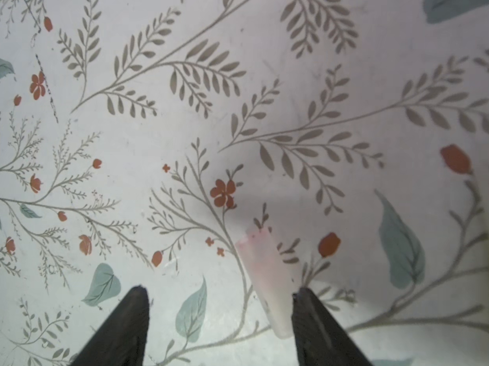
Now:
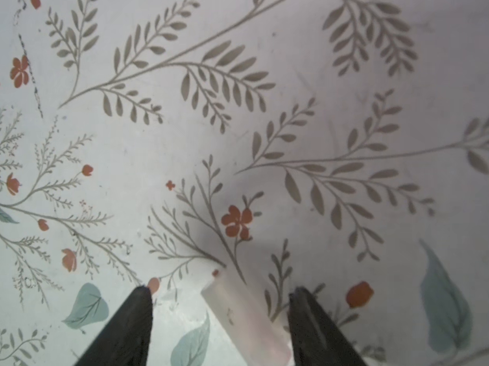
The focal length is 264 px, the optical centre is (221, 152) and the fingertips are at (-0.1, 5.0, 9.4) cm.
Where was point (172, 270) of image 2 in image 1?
[172, 242]
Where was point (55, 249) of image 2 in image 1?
[73, 237]
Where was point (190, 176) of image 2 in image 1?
[182, 158]
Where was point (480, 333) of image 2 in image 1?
[432, 266]
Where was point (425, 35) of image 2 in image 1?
[362, 16]
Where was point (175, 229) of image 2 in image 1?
[172, 206]
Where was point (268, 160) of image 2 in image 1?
[244, 136]
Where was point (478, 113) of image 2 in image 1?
[411, 76]
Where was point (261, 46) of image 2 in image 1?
[232, 41]
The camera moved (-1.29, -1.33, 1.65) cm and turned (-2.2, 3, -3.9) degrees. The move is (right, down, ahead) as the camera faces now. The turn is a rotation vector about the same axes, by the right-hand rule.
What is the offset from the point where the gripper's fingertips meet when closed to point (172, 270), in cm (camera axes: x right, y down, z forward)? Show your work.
In image 1: (172, 242)
Lens distortion: small
Without the rotation = (172, 242) rotated by (2.2, -3, 3.9) degrees = (153, 228)
Disparity in y = 228 - 270 = -42 px
Pixels from centre = 228 - 152 = 76 px
Depth = (focal length * move down - pixels from centre * move ahead) / disparity = (264 * (-1.33) - 76 * 1.65) / (-42) = (-351.12 - 125.4) / (-42) = -476.52 / (-42) = 11.3 cm
Right of the camera ≈ -2.1 cm
Down from the camera ≈ 4.7 cm
From the fingertips = (right, down, depth) - fingertips = (-2.1, 4.7, 11.3) - (-0.1, 5.0, 9.4) = (-2.0, -0.3, 1.9) cm
Is that point where the fingertips would close? no
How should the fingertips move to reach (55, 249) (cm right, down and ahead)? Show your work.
In image 1: (73, 237)
Lens distortion: small
Without the rotation = (73, 237) rotated by (2.2, -3, 3.9) degrees = (51, 218)
Disparity in y = 218 - 249 = -31 px
Pixels from centre = 218 - 152 = 66 px
Depth = (focal length * move down - pixels from centre * move ahead) / disparity = (264 * (-1.33) - 66 * 1.65) / (-31) = (-351.12 - 108.9) / (-31) = -460.02 / (-31) = 14.8 cm
Right of the camera ≈ -9.3 cm
Down from the camera ≈ 5.1 cm
From the fingertips = (right, down, depth) - fingertips = (-9.3, 5.1, 14.8) - (-0.1, 5.0, 9.4) = (-9.2, 0.1, 5.4) cm
Is that point where the fingertips would close? no
